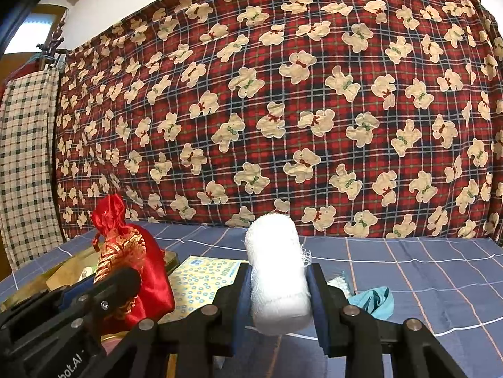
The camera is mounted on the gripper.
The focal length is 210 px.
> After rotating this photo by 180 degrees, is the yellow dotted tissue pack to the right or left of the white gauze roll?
right
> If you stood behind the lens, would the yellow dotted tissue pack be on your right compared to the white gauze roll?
no
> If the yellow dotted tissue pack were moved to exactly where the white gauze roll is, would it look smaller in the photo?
no
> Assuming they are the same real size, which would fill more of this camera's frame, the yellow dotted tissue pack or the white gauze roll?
the white gauze roll
